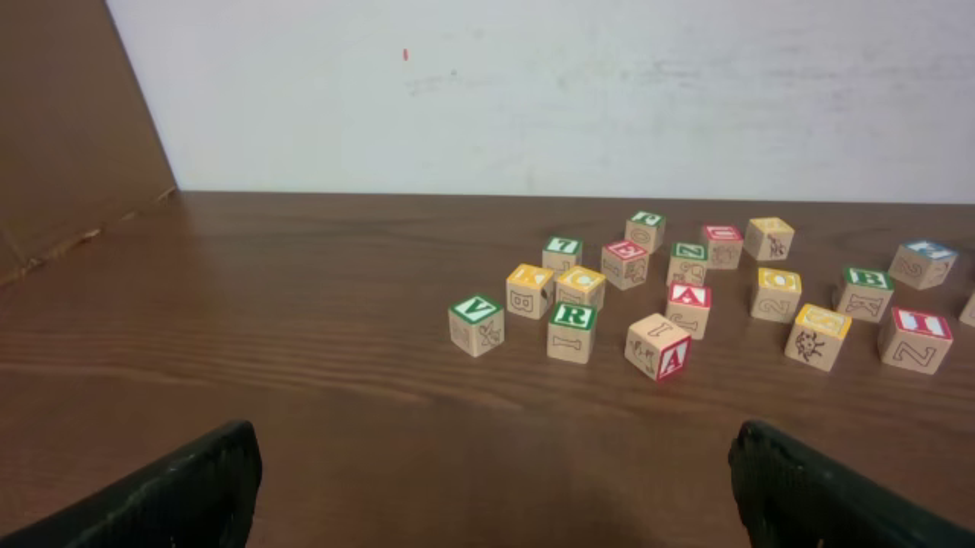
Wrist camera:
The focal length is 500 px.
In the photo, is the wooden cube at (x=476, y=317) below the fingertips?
No.
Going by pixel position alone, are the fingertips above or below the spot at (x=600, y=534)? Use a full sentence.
In the 2D image, the fingertips are above the spot at (x=600, y=534).
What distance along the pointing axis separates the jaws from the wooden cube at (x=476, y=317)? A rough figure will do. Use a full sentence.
Along the gripper's pointing direction, the wooden cube at (x=476, y=317) lies ahead of the fingertips by 23 cm.
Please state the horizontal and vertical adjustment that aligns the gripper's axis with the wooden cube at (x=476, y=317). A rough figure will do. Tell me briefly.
Shift 1 cm to the left and 11 cm down.
